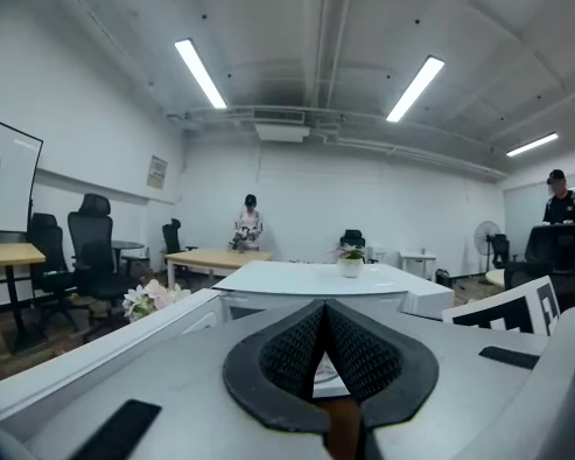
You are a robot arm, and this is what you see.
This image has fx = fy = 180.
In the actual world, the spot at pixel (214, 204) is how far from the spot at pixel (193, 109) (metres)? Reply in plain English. From the spot at pixel (214, 204) to the spot at pixel (193, 109) it is 1.94 m.
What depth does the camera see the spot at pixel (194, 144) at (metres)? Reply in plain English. The spot at pixel (194, 144) has a depth from the camera of 3.79 m.
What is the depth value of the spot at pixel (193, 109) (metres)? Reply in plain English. The spot at pixel (193, 109) appears at a camera distance of 2.73 m.
